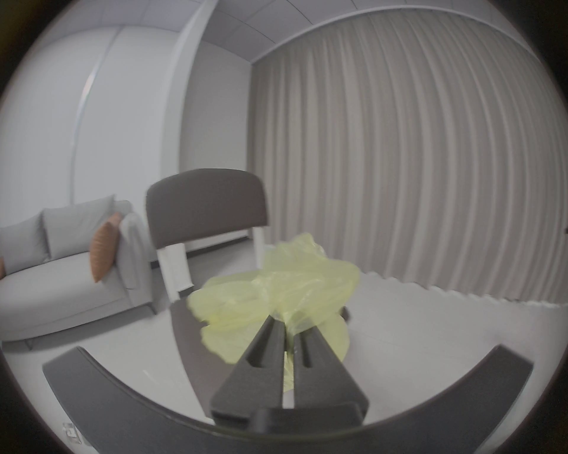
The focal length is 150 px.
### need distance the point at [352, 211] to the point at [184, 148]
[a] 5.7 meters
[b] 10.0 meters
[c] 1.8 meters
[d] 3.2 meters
[c] 1.8 meters

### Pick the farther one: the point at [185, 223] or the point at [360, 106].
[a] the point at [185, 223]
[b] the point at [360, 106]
[b] the point at [360, 106]

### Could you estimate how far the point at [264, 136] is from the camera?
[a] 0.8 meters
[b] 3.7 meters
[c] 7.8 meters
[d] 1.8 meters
[d] 1.8 meters

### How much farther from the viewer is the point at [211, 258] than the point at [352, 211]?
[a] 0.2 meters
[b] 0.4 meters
[b] 0.4 meters

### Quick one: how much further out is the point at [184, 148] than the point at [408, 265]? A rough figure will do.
0.4 meters

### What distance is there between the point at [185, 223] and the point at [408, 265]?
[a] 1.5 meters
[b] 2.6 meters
[a] 1.5 meters

